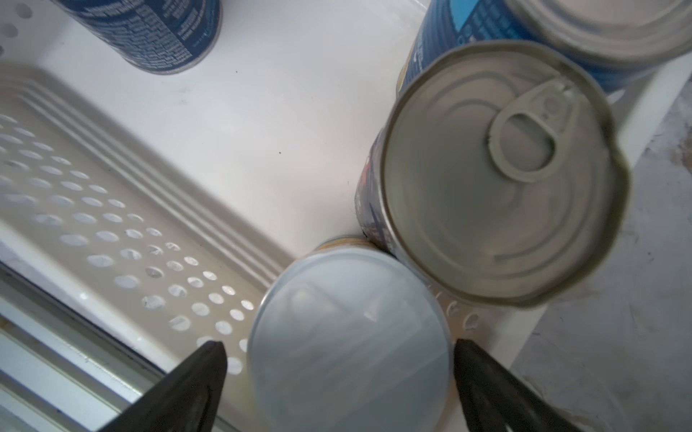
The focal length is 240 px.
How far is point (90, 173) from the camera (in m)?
0.161
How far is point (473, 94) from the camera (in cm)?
7.3
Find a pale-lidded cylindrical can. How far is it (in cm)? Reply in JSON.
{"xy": [348, 322], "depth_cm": 8.7}
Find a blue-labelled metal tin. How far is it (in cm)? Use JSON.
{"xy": [497, 175], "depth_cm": 7.3}
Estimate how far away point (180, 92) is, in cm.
17.7
